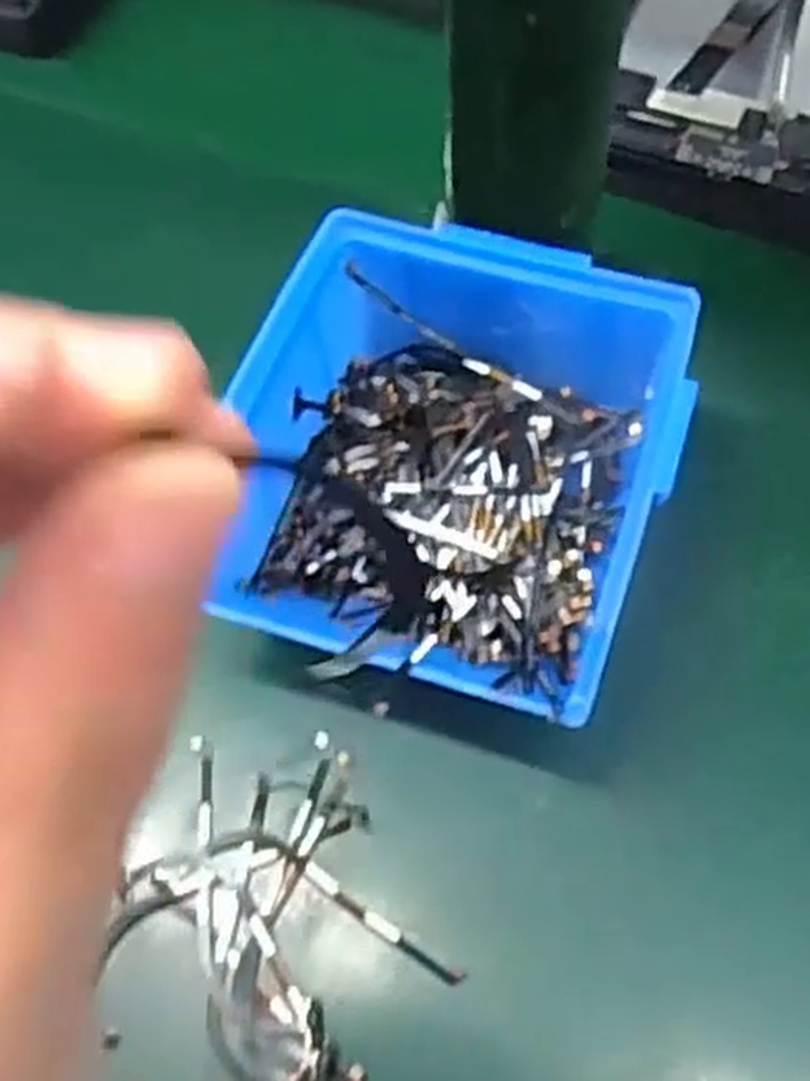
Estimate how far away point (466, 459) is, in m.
0.309
